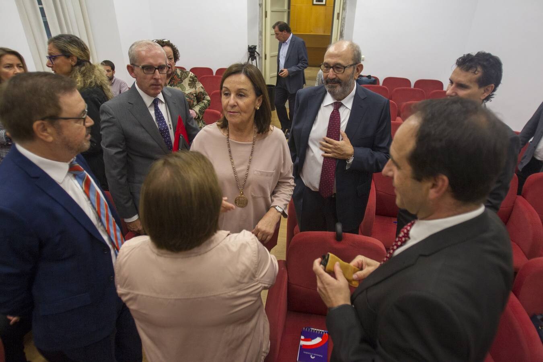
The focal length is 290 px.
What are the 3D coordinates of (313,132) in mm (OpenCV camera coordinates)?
(297, -336, 2041)

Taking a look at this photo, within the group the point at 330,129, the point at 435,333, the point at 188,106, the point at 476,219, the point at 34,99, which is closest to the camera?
the point at 435,333

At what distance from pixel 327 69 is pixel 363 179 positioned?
2.59ft

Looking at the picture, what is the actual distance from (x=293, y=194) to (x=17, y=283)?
1685mm

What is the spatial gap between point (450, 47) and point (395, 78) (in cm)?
120

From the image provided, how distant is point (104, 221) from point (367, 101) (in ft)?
5.50

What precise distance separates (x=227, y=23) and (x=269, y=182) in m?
6.52

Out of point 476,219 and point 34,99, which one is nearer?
point 476,219

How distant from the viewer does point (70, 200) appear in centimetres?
114

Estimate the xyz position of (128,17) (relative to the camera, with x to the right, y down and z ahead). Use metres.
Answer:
(-2.80, -3.22, 5.73)

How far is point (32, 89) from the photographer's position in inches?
42.3

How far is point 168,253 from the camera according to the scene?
0.85m

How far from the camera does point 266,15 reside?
6.95m

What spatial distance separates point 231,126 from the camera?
5.44 feet

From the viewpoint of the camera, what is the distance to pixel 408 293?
679 mm

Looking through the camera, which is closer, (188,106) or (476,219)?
(476,219)

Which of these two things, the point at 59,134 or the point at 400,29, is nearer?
the point at 59,134

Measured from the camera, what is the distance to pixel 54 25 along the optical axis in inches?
174

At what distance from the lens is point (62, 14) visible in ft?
14.9

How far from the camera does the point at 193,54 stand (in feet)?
23.9

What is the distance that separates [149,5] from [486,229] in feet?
26.1

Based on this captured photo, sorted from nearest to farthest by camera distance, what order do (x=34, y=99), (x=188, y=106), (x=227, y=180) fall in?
(x=34, y=99) < (x=227, y=180) < (x=188, y=106)

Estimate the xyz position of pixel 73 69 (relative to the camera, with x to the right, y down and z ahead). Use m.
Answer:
(-1.55, -0.87, 2.29)
